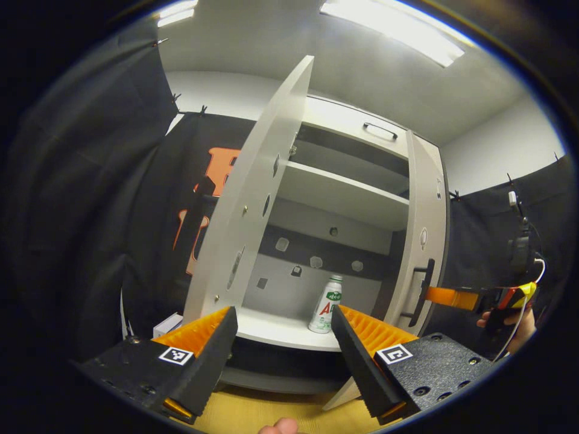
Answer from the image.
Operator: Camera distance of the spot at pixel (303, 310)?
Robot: About 60.2cm.
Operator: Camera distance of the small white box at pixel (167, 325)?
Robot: About 35.2cm.
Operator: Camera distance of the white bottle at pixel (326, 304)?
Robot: About 45.0cm.
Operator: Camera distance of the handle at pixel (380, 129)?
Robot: About 48.0cm.
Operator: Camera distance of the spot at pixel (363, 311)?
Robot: About 61.3cm.
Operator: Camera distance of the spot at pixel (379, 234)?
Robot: About 68.0cm.
